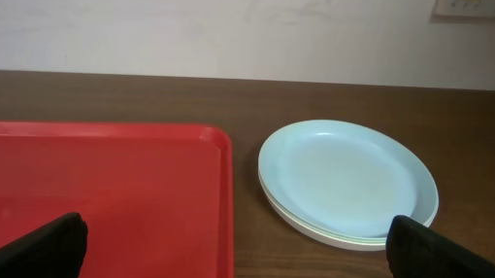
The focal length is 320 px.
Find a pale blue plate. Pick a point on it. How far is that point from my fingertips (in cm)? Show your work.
Where the fingertips would meet: pixel (234, 230), depth ≈ 9.5 cm
Pale blue plate: pixel (342, 177), depth ≈ 36.3 cm
Ahead = object depth - fingertip depth = 36.3 - 9.5 = 26.8 cm
Right of the fingertips ≈ 12.4 cm
Down from the fingertips ≈ 3.8 cm
Distance = √(ahead² + right² + down²) = √(26.8² + 12.4² + 3.8²) = 29.8 cm
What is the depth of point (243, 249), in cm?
28.6
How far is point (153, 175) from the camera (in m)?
0.366
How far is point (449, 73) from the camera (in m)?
0.613
